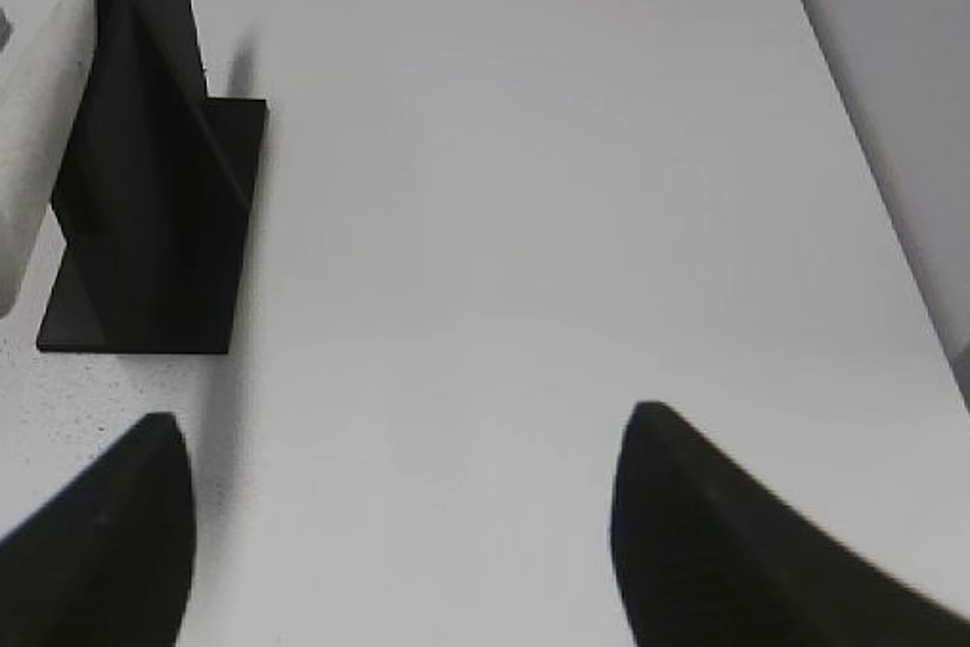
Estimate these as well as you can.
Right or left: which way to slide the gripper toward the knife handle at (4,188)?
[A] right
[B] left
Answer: [B]
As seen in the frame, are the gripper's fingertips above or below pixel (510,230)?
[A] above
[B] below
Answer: [B]
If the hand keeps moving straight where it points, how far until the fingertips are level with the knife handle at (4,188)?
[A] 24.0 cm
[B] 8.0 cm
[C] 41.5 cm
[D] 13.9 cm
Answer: [D]
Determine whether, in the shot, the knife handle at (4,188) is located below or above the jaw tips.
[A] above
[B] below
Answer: [A]
